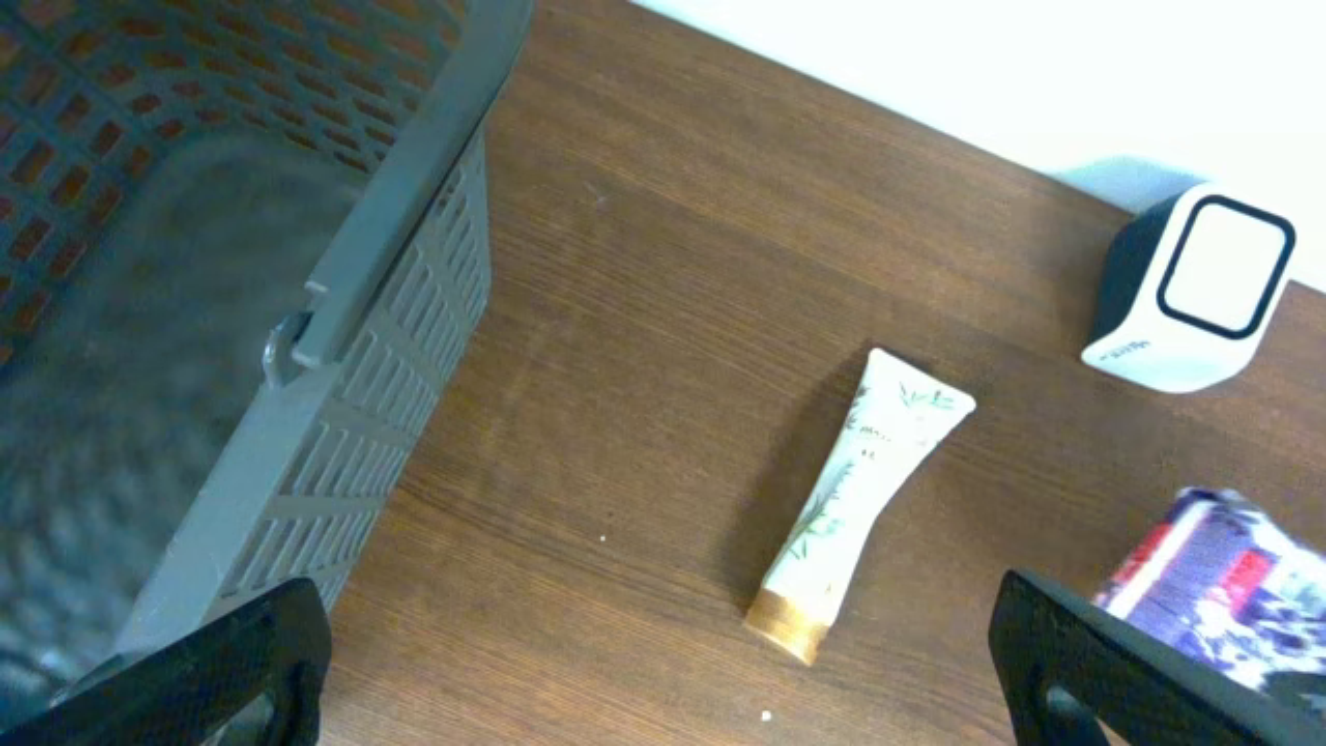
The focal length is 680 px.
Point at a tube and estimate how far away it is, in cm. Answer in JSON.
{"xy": [904, 413], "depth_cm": 45.4}
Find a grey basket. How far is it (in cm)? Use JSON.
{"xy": [297, 104], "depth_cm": 42.3}
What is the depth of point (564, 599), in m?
0.434
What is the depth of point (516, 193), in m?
0.495
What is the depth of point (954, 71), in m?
0.491
